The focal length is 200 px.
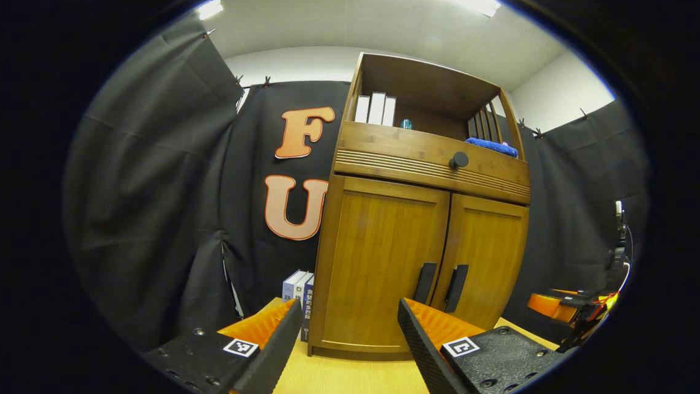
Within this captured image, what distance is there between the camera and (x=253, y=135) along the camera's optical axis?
0.89 meters

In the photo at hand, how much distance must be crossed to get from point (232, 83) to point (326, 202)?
1.05 m

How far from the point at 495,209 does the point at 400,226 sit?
25.6 cm

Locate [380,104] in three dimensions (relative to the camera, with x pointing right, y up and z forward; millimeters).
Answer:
(93, 325, 536)

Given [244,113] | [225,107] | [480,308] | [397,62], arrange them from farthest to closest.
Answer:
[244,113], [225,107], [397,62], [480,308]

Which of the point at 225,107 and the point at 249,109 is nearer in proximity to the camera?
the point at 225,107

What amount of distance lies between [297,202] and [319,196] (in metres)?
0.11

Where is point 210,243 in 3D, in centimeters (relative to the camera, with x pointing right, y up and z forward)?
(-66.7, -23.9, 73.6)

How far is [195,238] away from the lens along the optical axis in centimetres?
66.5

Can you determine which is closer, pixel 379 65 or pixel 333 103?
pixel 379 65

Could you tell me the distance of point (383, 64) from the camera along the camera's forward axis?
0.59 m

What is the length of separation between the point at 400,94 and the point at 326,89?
0.41 m

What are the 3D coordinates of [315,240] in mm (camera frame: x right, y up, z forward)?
(-153, -213, 824)

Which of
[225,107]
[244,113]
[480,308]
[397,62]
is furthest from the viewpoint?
[244,113]

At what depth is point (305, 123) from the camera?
2.872 ft

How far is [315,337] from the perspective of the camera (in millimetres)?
381

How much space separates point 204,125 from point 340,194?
810 millimetres

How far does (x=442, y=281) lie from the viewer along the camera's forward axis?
38.2 cm

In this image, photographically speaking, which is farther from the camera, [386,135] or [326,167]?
[326,167]

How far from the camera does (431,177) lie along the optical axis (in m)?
0.41

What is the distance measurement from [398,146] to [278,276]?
2.798 ft

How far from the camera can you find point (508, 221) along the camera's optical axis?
1.236ft

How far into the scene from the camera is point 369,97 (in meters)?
0.56
